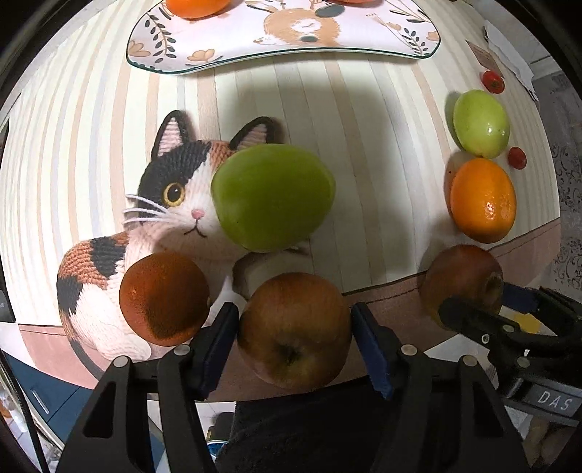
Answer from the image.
> From the camera's view, does putting your hand on the left side of the brownish-red apple at column 294, row 331 and pushing move the brownish-red apple at column 294, row 331 toward the dark orange at column 163, row 298?
no
> To wedge a folded napkin into the gap between the brownish-red apple at column 294, row 331 and the dark orange at column 163, row 298, which side of the brownish-red apple at column 294, row 331 should it go against, from the camera's view: left or right?
left
